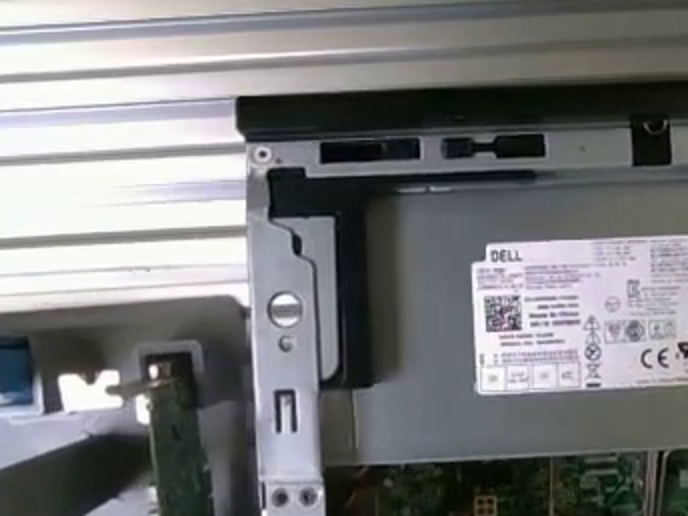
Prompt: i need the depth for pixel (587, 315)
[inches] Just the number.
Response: 8.7

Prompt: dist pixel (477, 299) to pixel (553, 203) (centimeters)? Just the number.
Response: 3.5

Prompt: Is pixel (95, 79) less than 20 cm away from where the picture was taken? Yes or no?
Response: no

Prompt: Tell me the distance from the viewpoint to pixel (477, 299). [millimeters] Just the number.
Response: 222

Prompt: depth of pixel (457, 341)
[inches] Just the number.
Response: 8.7

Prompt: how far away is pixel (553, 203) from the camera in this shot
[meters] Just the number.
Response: 0.224

